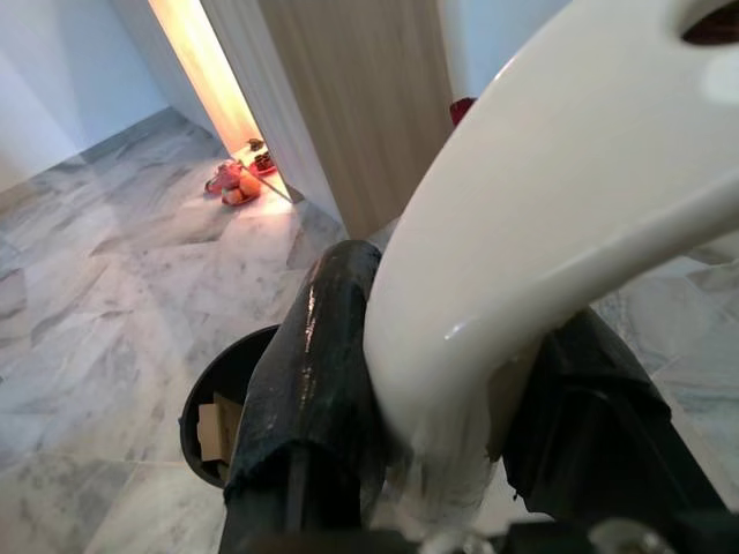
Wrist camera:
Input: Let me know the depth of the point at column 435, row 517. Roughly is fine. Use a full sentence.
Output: The camera sees the point at column 435, row 517 at a depth of 3 inches.
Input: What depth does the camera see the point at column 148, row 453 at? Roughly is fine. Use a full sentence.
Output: The distance from the camera to the point at column 148, row 453 comes out to 40 inches.
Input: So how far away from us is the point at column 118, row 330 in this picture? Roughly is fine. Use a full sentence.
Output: Along the camera's viewing axis, the point at column 118, row 330 is 53 inches out.
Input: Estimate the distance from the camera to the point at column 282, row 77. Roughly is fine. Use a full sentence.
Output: Along the camera's viewing axis, the point at column 282, row 77 is 40 inches out.
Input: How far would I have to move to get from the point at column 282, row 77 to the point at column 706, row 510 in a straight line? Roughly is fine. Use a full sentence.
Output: Going straight from the point at column 282, row 77 to the point at column 706, row 510 covers 43 inches.
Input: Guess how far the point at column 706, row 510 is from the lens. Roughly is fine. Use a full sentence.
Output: The point at column 706, row 510 lies at roughly 3 inches from the camera.
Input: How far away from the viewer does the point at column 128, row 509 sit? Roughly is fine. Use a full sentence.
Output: The point at column 128, row 509 sits 36 inches from the camera.
